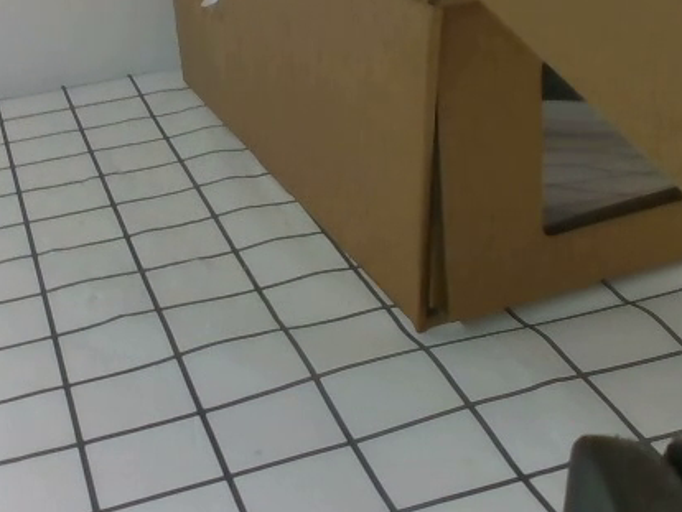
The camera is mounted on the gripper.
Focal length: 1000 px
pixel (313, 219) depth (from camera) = 53 centimetres
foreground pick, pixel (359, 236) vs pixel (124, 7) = Pixel (359, 236)
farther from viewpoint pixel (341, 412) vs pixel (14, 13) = Pixel (14, 13)
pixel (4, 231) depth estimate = 53 centimetres
